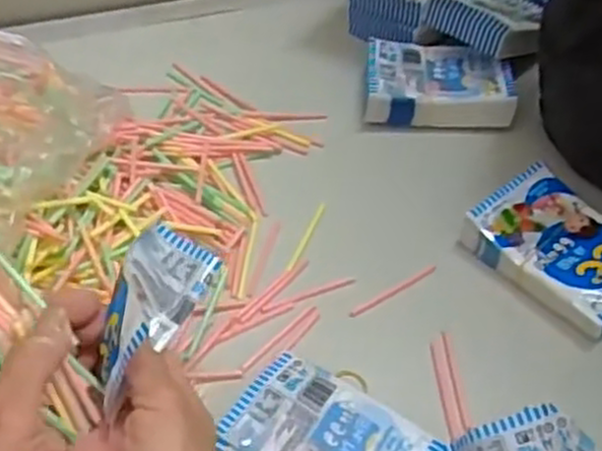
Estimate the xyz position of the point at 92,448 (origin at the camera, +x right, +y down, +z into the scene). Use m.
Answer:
(-0.096, 0.102, 0.351)

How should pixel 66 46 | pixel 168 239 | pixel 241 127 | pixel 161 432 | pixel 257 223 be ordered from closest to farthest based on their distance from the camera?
pixel 161 432 < pixel 168 239 < pixel 257 223 < pixel 241 127 < pixel 66 46

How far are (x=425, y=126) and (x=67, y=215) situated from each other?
0.848 ft

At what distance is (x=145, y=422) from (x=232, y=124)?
1.011 ft

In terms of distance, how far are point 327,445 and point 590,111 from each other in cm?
26.0

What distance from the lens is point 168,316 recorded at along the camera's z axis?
15.28 inches

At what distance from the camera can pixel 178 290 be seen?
0.40 m

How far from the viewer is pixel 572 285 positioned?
46.4 cm

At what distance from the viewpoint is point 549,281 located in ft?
1.52

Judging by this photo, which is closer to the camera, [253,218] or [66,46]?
[253,218]

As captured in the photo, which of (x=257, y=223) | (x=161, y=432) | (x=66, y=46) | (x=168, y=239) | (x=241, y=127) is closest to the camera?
(x=161, y=432)

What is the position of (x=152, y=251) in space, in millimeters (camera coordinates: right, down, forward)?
(-77, 14, 401)

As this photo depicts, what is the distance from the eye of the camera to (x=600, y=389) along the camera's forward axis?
0.51m

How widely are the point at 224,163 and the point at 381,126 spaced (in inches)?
4.70

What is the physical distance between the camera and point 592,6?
0.45 m

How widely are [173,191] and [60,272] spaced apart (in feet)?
0.31

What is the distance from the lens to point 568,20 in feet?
1.52

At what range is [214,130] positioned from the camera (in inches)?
22.84

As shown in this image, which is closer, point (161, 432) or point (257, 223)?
point (161, 432)

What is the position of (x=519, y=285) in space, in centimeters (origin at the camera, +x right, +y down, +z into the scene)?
(13.4, 3.7, 48.1)

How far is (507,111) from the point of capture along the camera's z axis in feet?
1.84

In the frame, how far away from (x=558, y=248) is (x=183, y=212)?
237 mm
